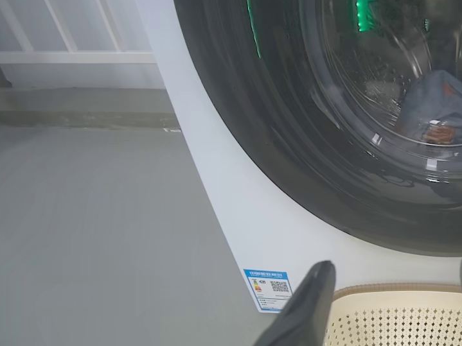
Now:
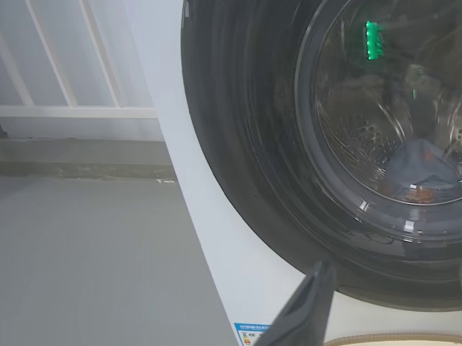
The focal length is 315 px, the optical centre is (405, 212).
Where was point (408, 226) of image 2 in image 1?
[431, 165]
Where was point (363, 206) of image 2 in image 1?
[380, 142]
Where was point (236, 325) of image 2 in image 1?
[246, 272]
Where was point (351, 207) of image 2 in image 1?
[368, 146]
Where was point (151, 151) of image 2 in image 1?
[156, 99]
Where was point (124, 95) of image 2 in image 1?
[124, 39]
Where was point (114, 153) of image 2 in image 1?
[118, 101]
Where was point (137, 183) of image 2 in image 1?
[143, 132]
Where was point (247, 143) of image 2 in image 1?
[246, 63]
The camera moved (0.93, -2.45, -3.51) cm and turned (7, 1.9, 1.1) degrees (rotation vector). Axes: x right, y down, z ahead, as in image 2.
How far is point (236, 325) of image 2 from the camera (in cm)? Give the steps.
Match in image 1: (246, 272)
Lens distortion: small
Corrected for the turn = (246, 272) rotated by (-7, -1.9, -1.1) degrees = (229, 318)
Parallax in x = 229 - 236 = -7 px, too small to triangulate
Depth ≈ 49.0 cm
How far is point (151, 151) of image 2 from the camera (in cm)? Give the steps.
Match in image 1: (156, 99)
Lens distortion: too large to triangulate
Depth ≈ 107.9 cm
